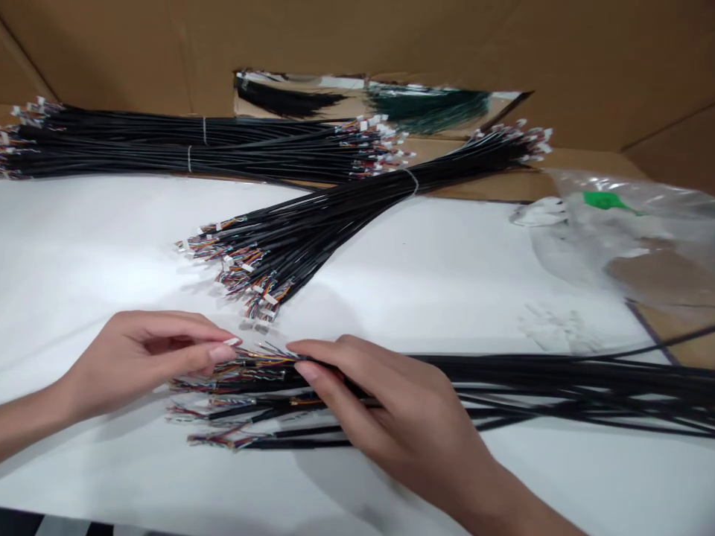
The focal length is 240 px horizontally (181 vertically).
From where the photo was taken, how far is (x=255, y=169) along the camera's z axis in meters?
0.293

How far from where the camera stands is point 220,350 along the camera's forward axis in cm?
12.7

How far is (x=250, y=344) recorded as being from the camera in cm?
20.2

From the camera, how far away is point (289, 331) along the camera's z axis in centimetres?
22.6

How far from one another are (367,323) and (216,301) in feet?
0.506

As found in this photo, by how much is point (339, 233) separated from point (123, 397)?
0.263 metres

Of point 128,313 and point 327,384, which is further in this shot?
point 327,384

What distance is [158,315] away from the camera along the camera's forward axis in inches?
4.45

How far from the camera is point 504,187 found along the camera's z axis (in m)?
0.473

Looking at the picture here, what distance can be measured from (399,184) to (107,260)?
35.5 cm

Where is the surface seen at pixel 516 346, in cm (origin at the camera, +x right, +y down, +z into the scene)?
(13.6, 10.1, 32.5)

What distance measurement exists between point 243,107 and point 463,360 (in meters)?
0.570

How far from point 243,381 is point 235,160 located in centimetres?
33.5

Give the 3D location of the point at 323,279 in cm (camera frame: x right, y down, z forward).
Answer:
(-3.4, 1.7, 27.0)

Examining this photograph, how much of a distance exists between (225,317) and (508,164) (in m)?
0.492

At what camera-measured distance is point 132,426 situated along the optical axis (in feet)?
0.413

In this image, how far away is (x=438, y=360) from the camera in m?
0.277

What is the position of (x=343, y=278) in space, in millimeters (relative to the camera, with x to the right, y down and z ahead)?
(-15, 15, 282)

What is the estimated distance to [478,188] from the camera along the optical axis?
0.451 m
